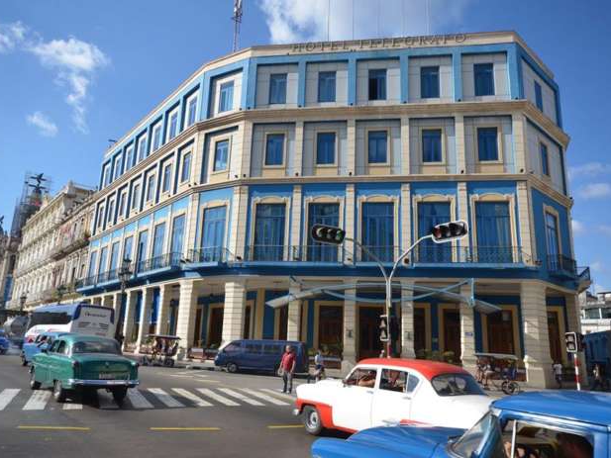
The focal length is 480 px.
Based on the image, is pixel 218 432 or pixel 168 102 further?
pixel 168 102

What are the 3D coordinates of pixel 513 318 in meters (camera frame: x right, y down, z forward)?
(12.09, 5.18, 27.72)

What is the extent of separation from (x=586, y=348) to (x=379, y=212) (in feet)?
133

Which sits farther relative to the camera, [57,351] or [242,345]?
[242,345]

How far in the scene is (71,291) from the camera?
5012cm

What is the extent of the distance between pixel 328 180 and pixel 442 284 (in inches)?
357

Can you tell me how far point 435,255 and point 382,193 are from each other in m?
4.78

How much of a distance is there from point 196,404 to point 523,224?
20915 mm

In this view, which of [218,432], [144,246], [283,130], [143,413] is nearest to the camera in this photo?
[218,432]

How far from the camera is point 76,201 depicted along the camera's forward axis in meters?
59.8

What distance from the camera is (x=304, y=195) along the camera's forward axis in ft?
96.3

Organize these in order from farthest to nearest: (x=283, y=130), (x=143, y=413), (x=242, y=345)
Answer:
(x=283, y=130), (x=242, y=345), (x=143, y=413)

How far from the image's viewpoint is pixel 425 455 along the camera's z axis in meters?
3.77

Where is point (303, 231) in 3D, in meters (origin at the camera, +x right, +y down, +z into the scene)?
(-0.12, 0.18, 28.78)

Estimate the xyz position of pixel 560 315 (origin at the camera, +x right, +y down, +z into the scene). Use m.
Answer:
(15.79, 5.32, 29.48)

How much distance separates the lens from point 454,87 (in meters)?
29.0

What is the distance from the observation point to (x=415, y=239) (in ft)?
89.4

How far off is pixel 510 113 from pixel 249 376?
21058 millimetres

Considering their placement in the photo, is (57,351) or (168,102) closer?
(57,351)

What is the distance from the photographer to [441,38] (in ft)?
98.1

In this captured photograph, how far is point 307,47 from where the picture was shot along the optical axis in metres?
31.4

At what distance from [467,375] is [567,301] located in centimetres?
2512

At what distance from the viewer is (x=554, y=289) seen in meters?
28.0
